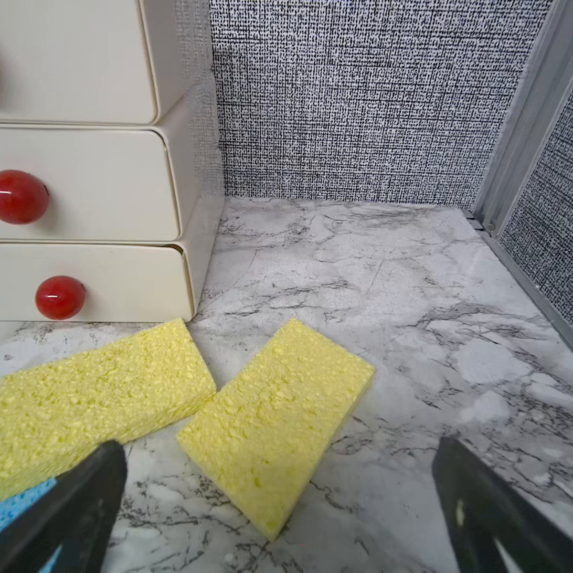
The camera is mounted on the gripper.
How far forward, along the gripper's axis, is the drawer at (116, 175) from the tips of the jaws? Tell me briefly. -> 13.4 centimeters in the pointing direction.
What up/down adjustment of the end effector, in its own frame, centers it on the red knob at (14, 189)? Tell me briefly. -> The gripper should go 4.9 centimeters up.
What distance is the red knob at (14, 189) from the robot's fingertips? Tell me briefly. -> 19.5 centimeters, roughly.
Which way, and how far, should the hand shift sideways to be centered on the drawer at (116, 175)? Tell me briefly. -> About 10.0 centimeters to the left.
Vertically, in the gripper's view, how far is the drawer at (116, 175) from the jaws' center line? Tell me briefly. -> Should be 5.3 centimeters up.
